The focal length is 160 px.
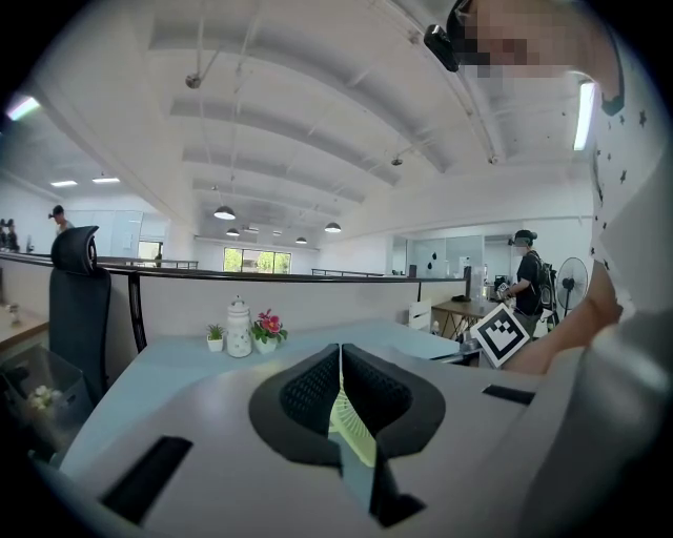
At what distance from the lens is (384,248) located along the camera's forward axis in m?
4.83

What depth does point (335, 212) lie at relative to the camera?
6199mm

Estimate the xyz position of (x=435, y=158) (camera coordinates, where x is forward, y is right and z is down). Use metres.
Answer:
(2.817, 2.209, -2.456)

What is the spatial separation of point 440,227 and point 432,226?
0.18 meters

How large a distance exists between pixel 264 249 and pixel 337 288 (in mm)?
5047

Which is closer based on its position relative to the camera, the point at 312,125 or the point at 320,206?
the point at 312,125

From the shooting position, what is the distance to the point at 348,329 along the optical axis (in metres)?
0.79

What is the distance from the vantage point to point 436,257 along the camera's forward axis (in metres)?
4.73

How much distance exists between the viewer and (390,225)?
14.792ft

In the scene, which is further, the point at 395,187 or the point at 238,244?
the point at 238,244

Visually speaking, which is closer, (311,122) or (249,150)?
(311,122)

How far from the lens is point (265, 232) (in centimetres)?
519.4

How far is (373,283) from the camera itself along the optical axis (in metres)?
1.01

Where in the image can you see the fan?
[353, 438]

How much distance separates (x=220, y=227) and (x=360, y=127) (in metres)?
5.28

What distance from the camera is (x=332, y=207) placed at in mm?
5924

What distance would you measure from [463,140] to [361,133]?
79.62 inches

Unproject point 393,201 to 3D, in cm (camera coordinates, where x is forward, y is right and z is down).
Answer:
(444.3, 169.2, -198.8)
